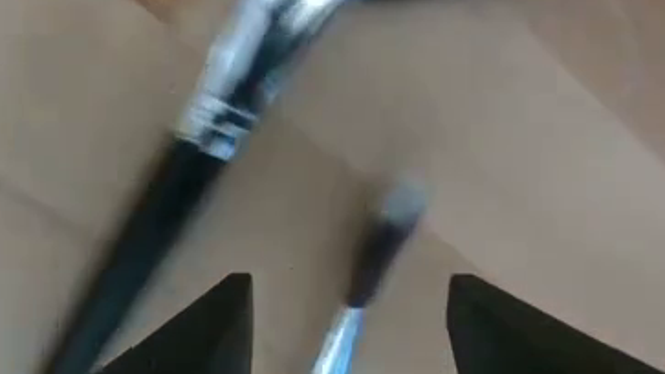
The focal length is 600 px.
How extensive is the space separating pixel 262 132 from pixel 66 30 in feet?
0.136

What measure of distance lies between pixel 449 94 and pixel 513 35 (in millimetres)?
17

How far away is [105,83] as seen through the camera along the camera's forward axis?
11.1cm

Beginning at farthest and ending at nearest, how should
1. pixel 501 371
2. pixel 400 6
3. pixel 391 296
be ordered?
1. pixel 391 296
2. pixel 400 6
3. pixel 501 371

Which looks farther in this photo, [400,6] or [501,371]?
[400,6]

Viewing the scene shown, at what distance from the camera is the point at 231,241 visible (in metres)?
0.127

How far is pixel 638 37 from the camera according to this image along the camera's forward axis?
0.418ft

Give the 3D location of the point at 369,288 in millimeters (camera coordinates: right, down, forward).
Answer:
(8, 23, 137)

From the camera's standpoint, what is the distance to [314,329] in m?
0.138

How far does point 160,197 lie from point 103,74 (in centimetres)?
2.7

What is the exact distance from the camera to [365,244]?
13.3 centimetres

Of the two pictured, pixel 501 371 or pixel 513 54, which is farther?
pixel 513 54

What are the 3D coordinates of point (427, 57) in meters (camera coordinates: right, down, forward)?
(0.019, -0.026, 0.121)

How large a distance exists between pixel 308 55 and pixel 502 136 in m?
0.046

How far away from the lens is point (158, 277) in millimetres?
127

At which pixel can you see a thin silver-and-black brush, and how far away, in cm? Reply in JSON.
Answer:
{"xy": [337, 340], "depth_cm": 14.0}

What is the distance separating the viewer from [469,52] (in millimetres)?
122

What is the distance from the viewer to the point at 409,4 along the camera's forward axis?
0.117 m
